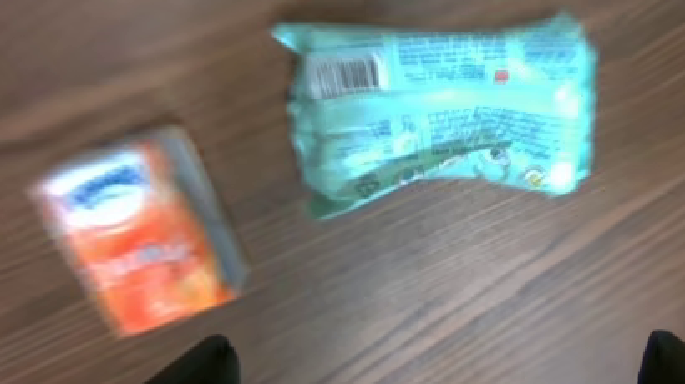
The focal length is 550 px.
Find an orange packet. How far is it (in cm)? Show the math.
Location: (126, 202)
Opposite edges: (104, 150), (177, 319)
Size in the image = sqrt((177 - 104)^2 + (319 - 150)^2) = 184 px
True size: about 7.4 cm
Depth = focal length * true size / size in the image = 550 * 7.4 / 184 = 22.1 cm
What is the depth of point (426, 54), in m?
0.21
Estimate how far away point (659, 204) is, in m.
0.28
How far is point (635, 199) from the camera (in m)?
0.27
